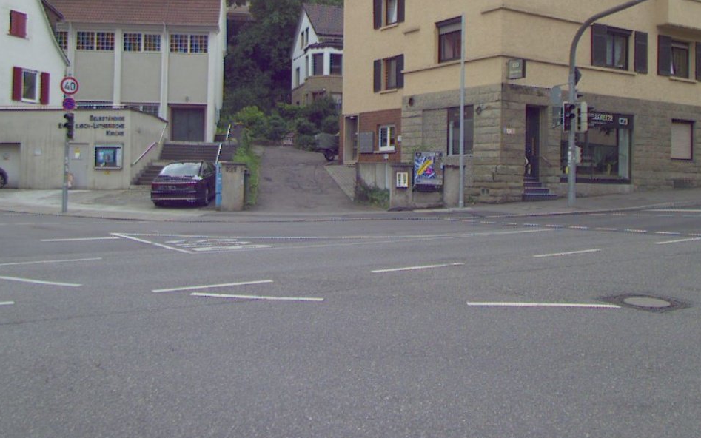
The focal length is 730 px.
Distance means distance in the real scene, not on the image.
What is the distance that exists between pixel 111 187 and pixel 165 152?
664 cm

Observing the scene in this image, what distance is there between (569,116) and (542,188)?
10.4 feet

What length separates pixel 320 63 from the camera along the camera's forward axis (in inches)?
2099

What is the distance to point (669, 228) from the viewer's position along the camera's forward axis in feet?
46.1

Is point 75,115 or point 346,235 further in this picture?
point 75,115

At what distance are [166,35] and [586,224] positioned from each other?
126ft

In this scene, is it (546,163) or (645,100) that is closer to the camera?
(546,163)

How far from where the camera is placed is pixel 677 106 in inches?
1169

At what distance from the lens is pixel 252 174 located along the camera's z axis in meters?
30.2

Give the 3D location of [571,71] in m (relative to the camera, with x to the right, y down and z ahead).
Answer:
(6.70, -4.34, 22.45)

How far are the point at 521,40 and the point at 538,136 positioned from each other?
3.24 meters

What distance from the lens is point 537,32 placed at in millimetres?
25130

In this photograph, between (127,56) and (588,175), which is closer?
(588,175)

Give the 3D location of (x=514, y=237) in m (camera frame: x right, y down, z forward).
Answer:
(2.85, 0.29, 13.13)

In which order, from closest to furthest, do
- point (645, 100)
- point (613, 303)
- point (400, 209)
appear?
point (613, 303), point (400, 209), point (645, 100)

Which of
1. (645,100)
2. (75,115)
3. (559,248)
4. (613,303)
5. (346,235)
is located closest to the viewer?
(613,303)

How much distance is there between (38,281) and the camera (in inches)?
334

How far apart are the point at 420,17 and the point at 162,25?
25.6 metres

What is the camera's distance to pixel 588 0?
26.6 meters

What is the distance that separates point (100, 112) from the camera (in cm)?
3052

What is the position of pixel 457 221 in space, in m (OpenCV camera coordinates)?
(2.33, 0.04, 16.42)

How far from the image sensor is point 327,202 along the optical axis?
79.6ft

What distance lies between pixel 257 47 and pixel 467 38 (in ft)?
139
